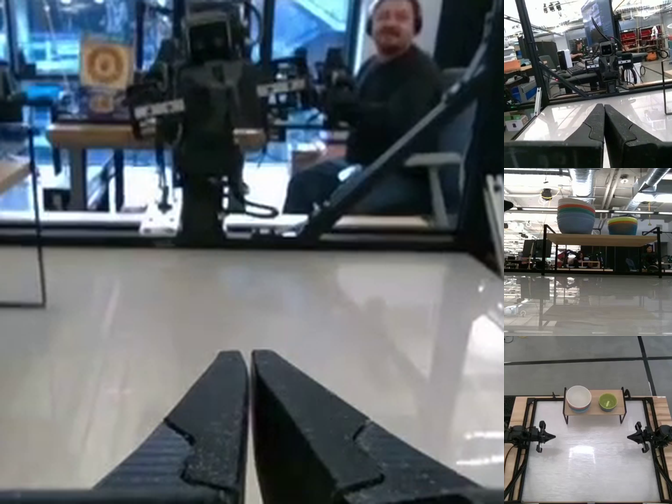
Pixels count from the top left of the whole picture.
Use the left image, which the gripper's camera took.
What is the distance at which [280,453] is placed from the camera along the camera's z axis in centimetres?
8.1

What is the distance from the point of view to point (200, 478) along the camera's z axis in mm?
59

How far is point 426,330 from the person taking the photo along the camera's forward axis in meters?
0.585

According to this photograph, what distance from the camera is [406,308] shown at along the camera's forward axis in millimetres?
636

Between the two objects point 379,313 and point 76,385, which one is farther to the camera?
point 379,313

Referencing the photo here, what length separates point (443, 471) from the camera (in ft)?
0.209

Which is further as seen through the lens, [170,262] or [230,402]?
[170,262]

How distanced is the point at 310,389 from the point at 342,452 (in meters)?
0.021

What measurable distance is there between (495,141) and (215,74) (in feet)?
1.355

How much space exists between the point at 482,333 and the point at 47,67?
14.229ft

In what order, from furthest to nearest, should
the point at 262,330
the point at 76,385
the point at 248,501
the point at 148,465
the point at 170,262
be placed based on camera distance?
the point at 170,262 > the point at 262,330 > the point at 76,385 > the point at 248,501 > the point at 148,465

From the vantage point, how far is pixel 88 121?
222.4 cm

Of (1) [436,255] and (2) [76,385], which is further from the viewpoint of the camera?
(1) [436,255]

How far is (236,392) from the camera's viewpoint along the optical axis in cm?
8.4

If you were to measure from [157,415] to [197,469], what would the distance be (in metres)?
0.372

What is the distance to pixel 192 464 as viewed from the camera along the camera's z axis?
62 millimetres

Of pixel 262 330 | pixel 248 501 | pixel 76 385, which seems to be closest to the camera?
pixel 248 501

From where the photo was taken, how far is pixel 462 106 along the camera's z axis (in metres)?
0.771

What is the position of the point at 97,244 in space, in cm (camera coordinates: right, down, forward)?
(-21.4, -0.9, 76.8)

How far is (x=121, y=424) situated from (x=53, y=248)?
1.374 ft

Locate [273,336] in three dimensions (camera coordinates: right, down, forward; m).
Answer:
(0.019, 0.081, 0.549)

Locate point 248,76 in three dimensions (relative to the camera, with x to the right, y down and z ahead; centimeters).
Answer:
(-0.5, -17.6, 58.3)

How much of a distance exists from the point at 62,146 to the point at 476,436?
1.976 meters
